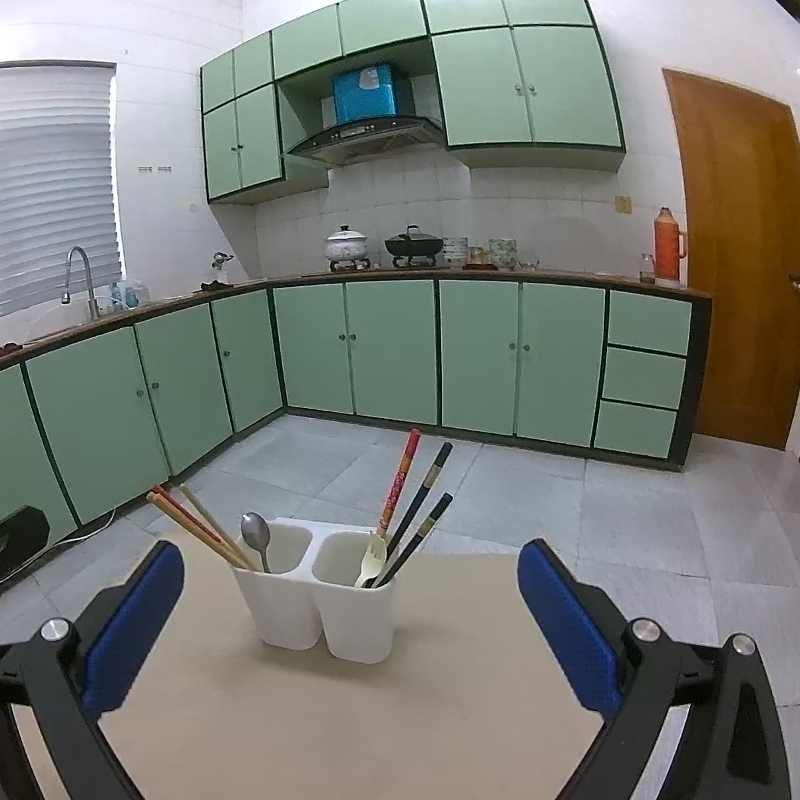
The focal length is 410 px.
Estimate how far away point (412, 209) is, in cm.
203.0
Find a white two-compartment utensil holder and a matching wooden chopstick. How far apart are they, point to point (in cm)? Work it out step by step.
White two-compartment utensil holder: pixel (307, 593), depth ≈ 32.8 cm
Matching wooden chopstick: pixel (444, 451), depth ≈ 33.0 cm
Difference across the image ≈ 16.6 cm
Depth difference = 33.0 - 32.8 = 0.2 cm
Distance = √(difference across the image² + depth difference²) = √(16.6² + 0.2²) = 16.6 cm
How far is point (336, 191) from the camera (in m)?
2.19
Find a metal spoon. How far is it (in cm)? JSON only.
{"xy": [255, 530], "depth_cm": 38.0}
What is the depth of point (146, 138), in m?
1.66
